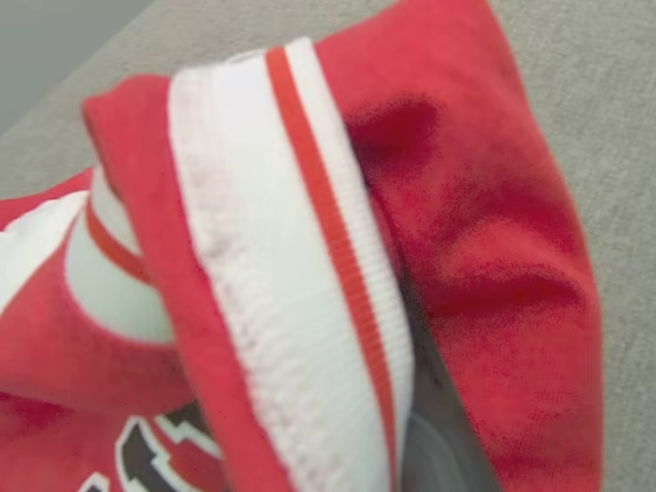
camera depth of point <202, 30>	352mm
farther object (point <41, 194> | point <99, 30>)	Point <99, 30>
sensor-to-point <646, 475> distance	154mm
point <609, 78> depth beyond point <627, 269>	63mm
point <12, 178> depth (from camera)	293mm
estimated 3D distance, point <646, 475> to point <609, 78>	179mm
